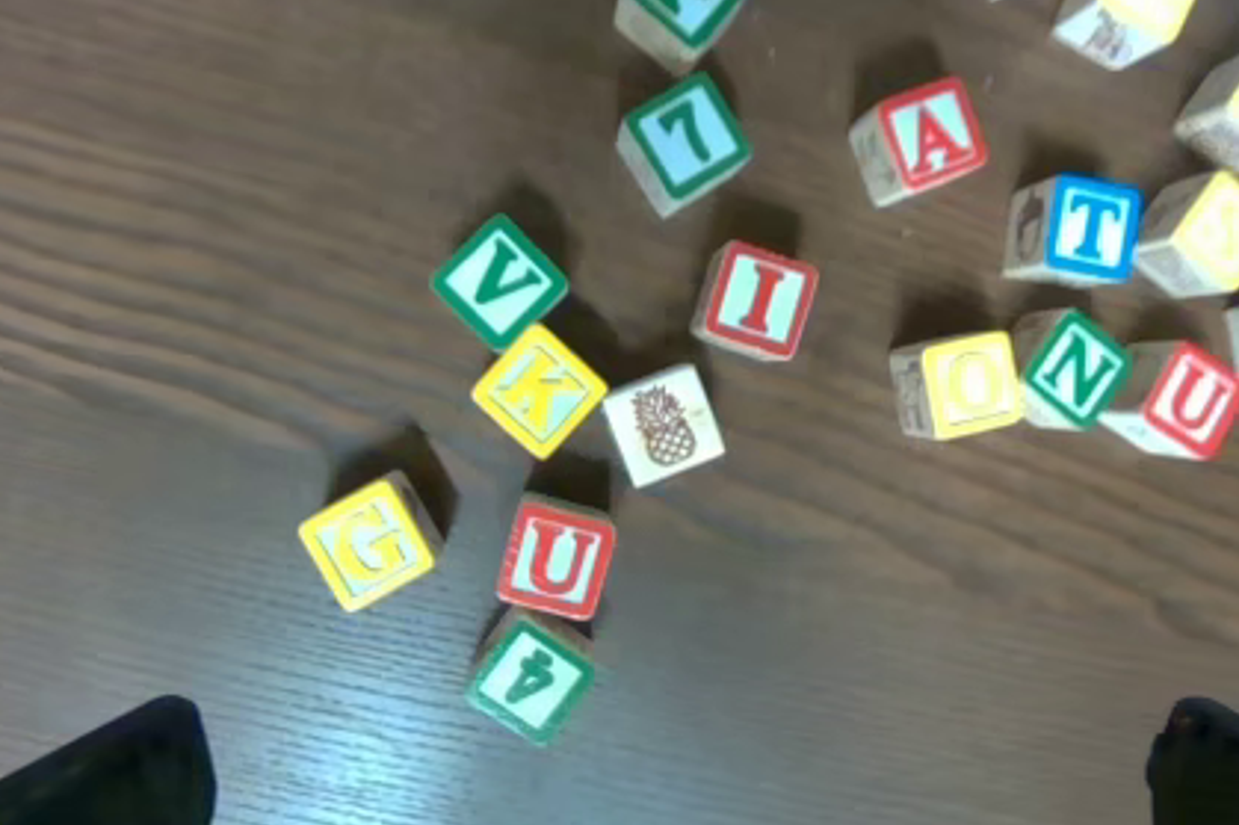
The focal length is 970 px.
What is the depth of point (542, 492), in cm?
31.8
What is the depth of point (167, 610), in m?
0.304
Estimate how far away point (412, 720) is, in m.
0.316
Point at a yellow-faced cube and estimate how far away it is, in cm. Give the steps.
Location: (536, 388)
Opposite edges: (501, 356), (574, 425)
Span in pixels = √((574 − 501)² + (425 − 356)²) = 100 px
Physical span ≈ 3.0 cm
Depth = focal length × physical span ÷ span in pixels = 970 × 3.0 ÷ 100 = 29.1 cm
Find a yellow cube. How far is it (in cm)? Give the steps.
Location: (956, 382)
Opposite edges: (899, 399), (1014, 374)
Span in pixels = √((1014 − 899)² + (399 − 374)²) = 118 px
Physical span ≈ 3.7 cm
Depth = focal length × physical span ÷ span in pixels = 970 × 3.7 ÷ 118 = 30.4 cm
